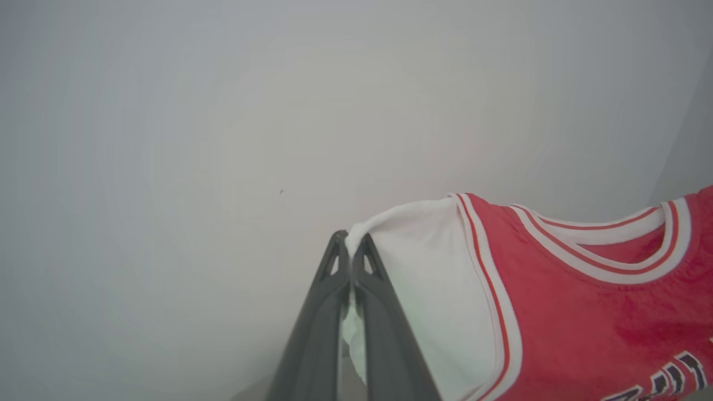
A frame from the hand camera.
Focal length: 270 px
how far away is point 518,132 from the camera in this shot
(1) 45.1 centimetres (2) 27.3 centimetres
(1)
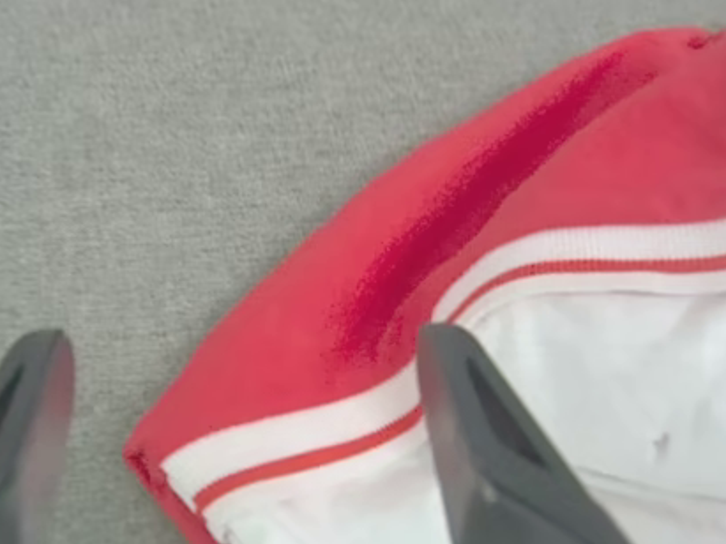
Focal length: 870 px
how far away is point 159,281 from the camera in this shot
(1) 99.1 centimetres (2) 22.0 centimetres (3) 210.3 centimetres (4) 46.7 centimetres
(2)
